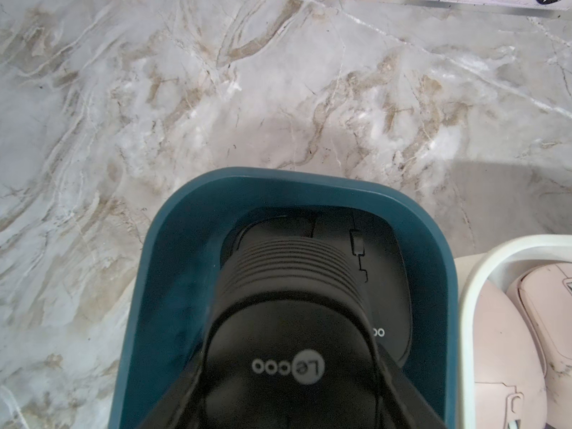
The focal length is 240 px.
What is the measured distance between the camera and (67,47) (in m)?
0.220

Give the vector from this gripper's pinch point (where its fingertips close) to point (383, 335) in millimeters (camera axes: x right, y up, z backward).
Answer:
(51, -4, -28)

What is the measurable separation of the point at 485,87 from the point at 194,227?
0.262 meters

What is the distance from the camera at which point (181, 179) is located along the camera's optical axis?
0.200m

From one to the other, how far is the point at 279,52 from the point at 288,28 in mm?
24

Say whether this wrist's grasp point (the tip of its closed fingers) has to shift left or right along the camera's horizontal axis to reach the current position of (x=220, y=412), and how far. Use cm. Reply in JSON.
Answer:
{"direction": "left", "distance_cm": 1.8}

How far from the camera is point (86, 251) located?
191mm

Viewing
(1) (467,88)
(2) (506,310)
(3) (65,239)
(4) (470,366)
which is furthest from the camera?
(1) (467,88)

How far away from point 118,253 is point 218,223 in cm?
9.2

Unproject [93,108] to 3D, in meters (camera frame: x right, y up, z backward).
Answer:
(-0.166, 0.086, -0.210)

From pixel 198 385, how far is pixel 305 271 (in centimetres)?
4.8

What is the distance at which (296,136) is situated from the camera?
206mm

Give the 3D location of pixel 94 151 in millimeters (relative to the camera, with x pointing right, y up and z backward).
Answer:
(-162, 50, -204)

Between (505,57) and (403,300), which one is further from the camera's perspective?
(505,57)

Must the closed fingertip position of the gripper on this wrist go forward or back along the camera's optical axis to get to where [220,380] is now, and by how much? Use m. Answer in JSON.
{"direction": "back", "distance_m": 0.026}

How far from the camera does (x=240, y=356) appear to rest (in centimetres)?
6.7

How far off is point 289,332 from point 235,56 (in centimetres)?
22.6

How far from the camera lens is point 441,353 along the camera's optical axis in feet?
0.394

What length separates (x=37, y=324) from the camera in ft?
0.598

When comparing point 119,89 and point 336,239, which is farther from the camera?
point 119,89

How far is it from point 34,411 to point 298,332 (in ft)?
0.799

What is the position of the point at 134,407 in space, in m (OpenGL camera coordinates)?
(-0.079, -0.095, -0.122)

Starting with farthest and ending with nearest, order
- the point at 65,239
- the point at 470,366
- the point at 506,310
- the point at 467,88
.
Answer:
the point at 467,88, the point at 65,239, the point at 506,310, the point at 470,366

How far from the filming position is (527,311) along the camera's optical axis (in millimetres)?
160

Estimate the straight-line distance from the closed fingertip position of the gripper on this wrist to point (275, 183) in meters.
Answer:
0.081

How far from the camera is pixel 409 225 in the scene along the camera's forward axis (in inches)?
5.24
